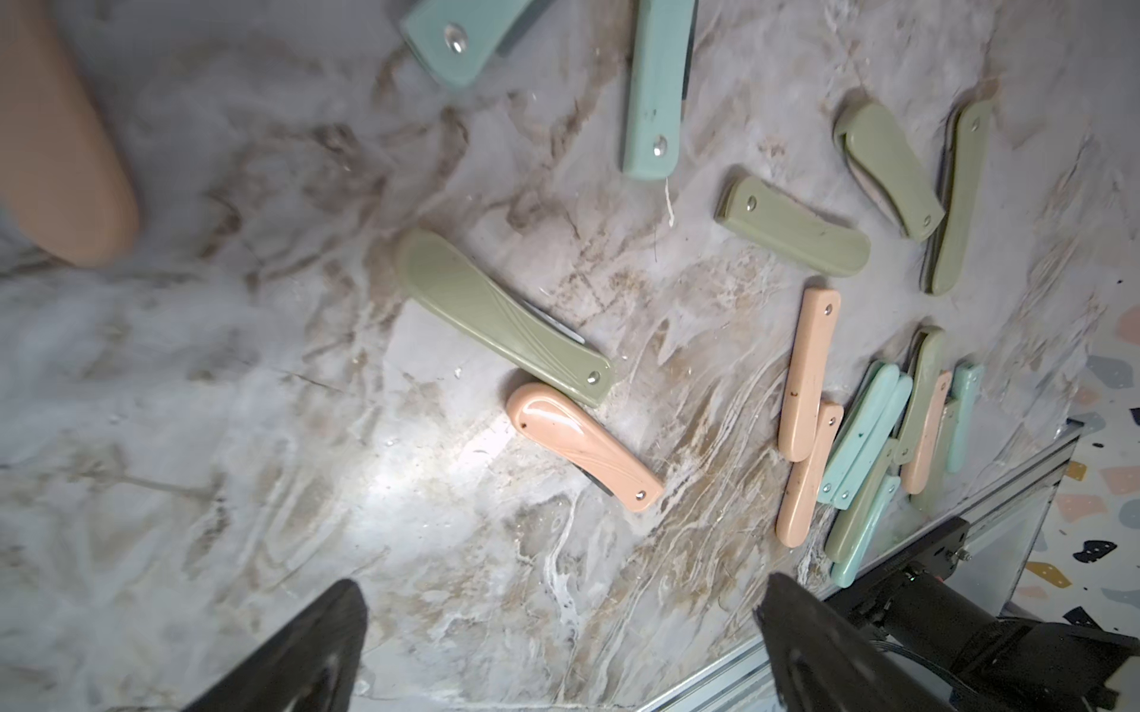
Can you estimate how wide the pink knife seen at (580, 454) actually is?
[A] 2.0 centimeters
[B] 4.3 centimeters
A
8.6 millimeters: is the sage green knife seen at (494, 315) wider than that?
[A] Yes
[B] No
A
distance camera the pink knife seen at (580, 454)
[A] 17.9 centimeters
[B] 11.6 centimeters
A
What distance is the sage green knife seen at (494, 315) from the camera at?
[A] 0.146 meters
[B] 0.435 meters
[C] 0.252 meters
A
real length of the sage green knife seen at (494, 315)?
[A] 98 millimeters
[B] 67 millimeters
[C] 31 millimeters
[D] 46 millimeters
A
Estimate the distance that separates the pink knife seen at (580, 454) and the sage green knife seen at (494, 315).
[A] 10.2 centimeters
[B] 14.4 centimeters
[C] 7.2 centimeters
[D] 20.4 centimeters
C
